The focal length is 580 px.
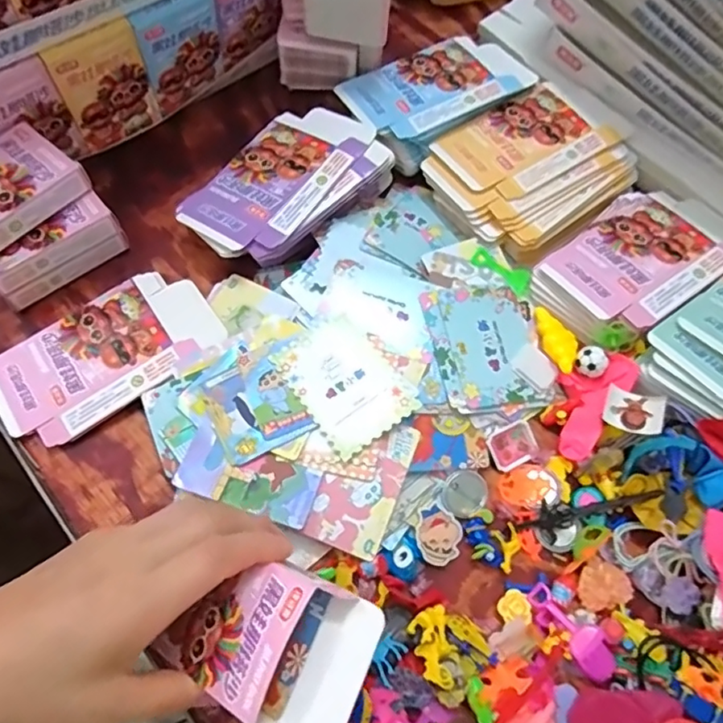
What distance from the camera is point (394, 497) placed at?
14.19 inches

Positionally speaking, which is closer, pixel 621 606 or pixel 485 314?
pixel 621 606

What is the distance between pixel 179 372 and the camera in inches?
15.39

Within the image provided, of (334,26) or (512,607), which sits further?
(334,26)

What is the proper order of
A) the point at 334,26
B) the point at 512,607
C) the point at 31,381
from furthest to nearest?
the point at 334,26
the point at 31,381
the point at 512,607

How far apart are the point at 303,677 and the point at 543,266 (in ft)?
1.003

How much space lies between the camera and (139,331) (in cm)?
40.3

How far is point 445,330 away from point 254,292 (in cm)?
14.2

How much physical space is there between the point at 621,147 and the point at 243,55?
32.6 centimetres

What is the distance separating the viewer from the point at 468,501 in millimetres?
376

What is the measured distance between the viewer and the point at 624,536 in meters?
0.368

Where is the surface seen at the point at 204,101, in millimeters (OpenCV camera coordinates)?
(-136, -225, 499)

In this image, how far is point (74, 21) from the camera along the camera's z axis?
385 millimetres

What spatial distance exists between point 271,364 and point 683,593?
0.964 feet

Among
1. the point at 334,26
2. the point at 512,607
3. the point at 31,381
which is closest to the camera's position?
the point at 512,607

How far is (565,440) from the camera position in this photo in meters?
0.388

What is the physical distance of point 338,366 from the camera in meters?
0.384

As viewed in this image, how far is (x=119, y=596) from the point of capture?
252 mm

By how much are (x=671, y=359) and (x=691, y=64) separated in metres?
0.219

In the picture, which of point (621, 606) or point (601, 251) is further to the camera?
point (601, 251)

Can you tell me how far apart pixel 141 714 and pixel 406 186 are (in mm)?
397

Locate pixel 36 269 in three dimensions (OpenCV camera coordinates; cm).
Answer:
(-22.5, -6.4, 39.8)

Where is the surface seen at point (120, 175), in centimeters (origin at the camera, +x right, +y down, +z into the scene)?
(-19.5, -15.0, 46.6)
